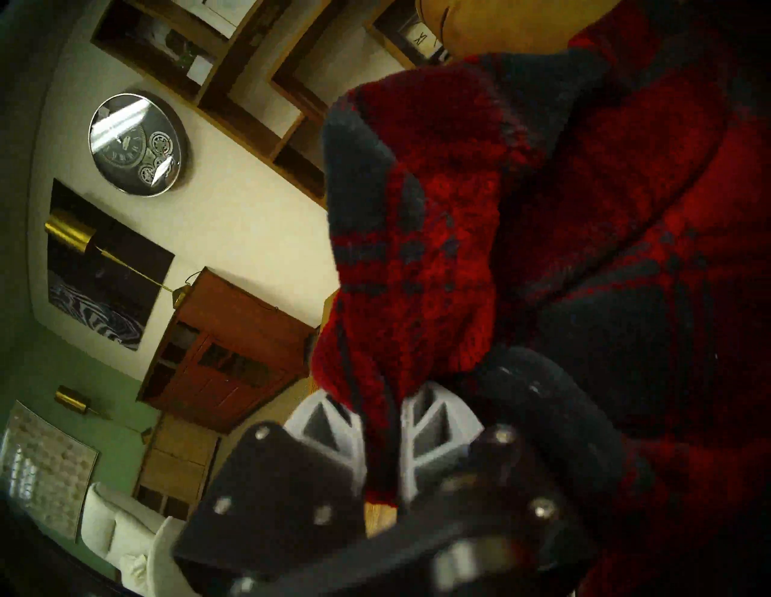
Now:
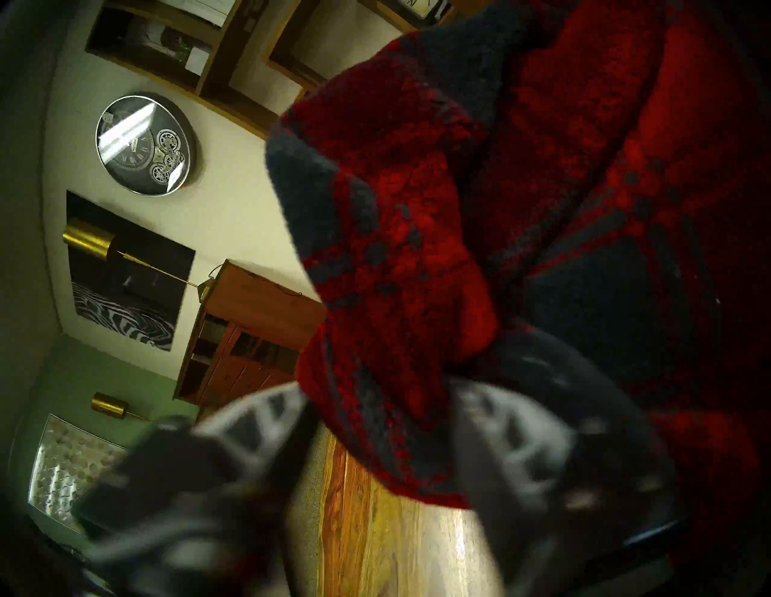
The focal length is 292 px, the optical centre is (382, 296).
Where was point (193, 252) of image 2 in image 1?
[172, 256]
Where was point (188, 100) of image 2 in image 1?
[186, 108]
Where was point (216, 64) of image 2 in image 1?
[218, 76]
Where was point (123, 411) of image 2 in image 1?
[85, 407]
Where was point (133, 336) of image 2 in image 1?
[101, 332]
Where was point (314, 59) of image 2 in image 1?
[317, 84]
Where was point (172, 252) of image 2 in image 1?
[151, 253]
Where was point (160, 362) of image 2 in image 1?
[125, 362]
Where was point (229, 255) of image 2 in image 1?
[208, 263]
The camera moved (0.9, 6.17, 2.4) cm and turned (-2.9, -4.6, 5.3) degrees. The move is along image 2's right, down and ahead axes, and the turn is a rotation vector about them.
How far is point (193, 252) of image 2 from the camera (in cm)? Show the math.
In image 1: (172, 256)
Lens distortion: too large to triangulate
Estimated depth ≈ 189.7 cm
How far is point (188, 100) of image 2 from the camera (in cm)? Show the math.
In image 1: (186, 108)
Lens distortion: too large to triangulate
Estimated depth ≈ 123.3 cm
